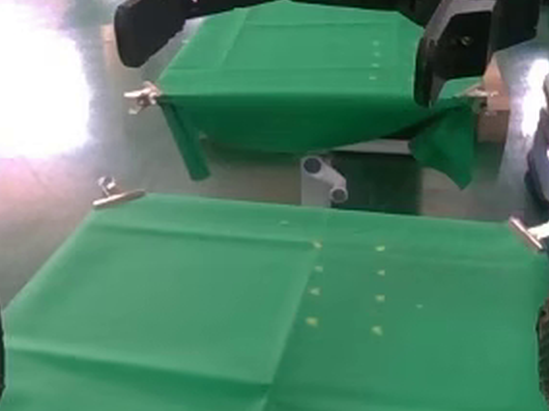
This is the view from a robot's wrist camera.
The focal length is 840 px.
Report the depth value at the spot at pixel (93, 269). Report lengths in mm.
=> approximately 1019 millimetres
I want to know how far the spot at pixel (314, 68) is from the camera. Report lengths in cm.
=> approximately 173.8 centimetres
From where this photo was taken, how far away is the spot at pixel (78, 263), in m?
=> approximately 1.030 metres
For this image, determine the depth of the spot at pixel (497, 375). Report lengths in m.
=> approximately 0.870 metres
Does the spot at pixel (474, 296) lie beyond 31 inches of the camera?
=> yes
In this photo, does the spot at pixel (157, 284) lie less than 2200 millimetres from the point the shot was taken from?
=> yes
